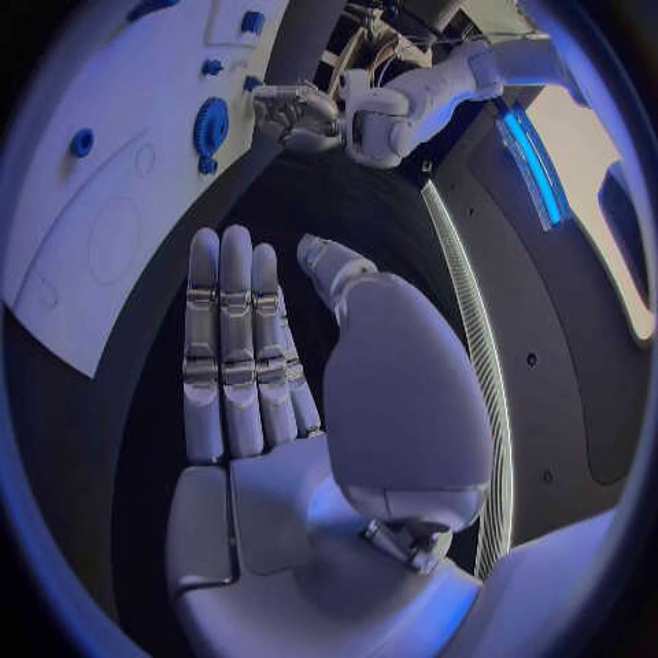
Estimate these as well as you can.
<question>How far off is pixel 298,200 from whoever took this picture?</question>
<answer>3.3 ft</answer>
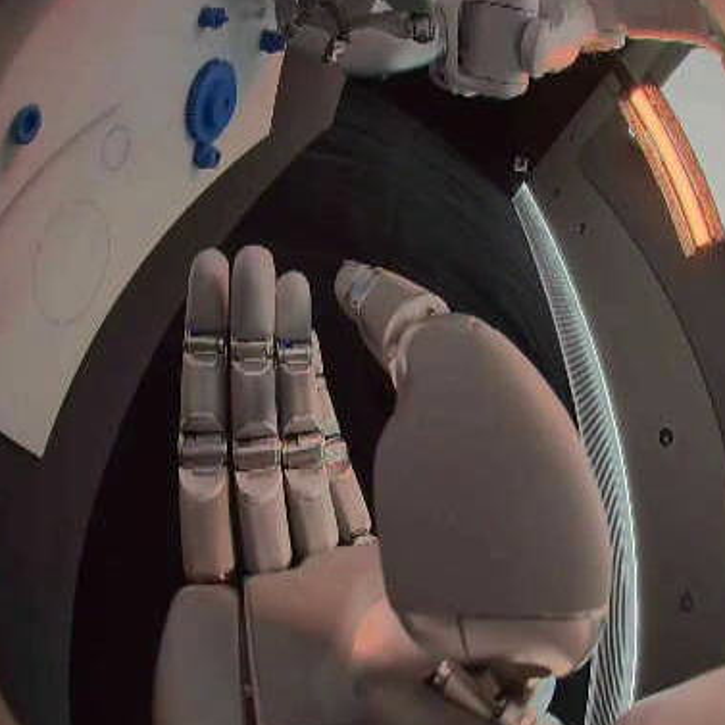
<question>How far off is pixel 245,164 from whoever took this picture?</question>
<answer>1.0 ft</answer>
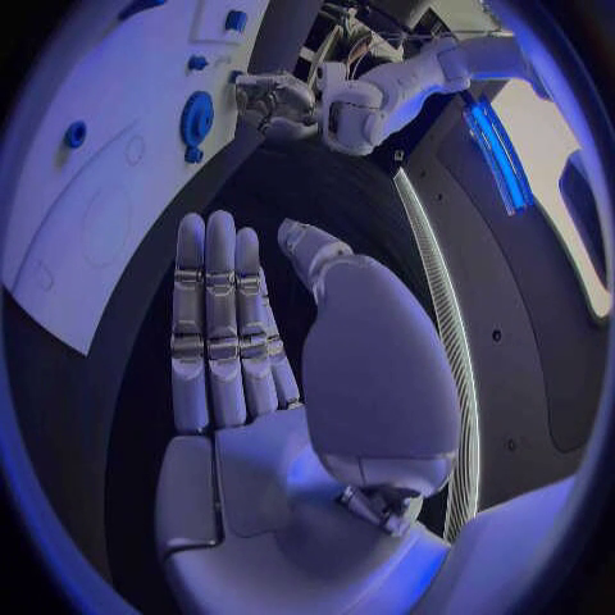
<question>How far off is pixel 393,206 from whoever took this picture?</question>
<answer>5.8 ft</answer>
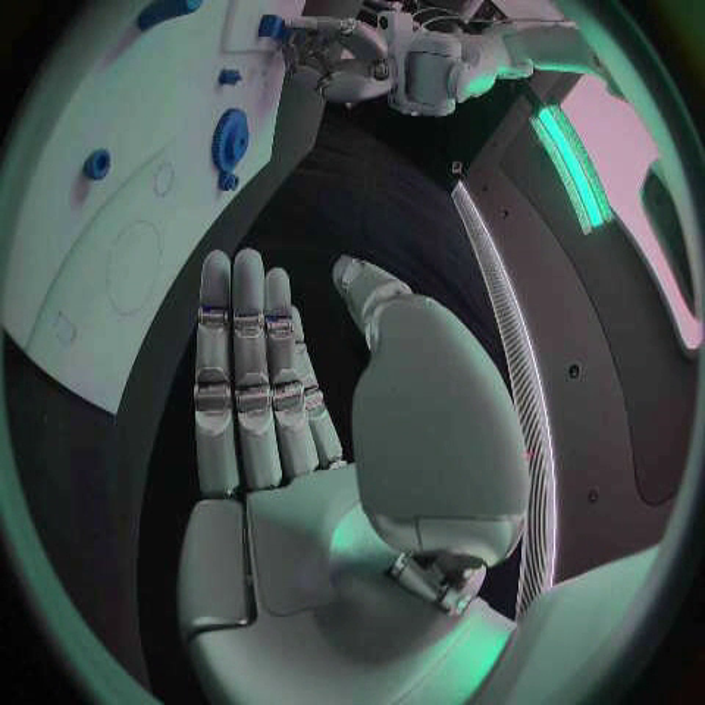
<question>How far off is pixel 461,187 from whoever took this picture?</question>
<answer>7.0 ft</answer>
